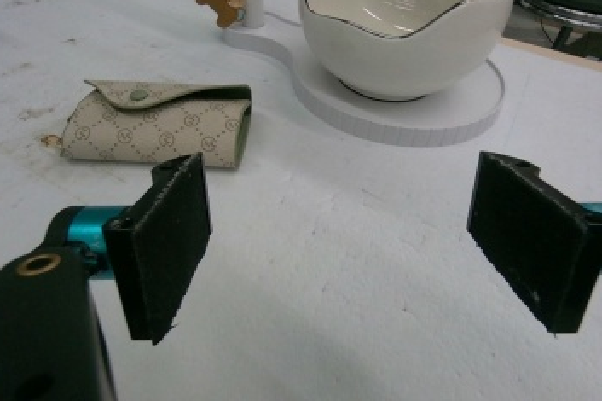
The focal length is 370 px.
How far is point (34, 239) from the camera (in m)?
0.182
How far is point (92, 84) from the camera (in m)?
0.228
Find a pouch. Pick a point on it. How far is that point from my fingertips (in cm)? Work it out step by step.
Where the fingertips would meet: pixel (339, 217), depth ≈ 11.2 cm
Pouch: pixel (152, 123), depth ≈ 21.1 cm
Ahead = object depth − fingertip depth = 21.1 − 11.2 = 9.9 cm
Right of the fingertips ≈ -9.9 cm
Down from the fingertips ≈ -4.8 cm
Distance = √(ahead² + right² + down²) = √(9.9² + (-9.9)² + (-4.8)²) = 14.8 cm
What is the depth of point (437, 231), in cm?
20.1
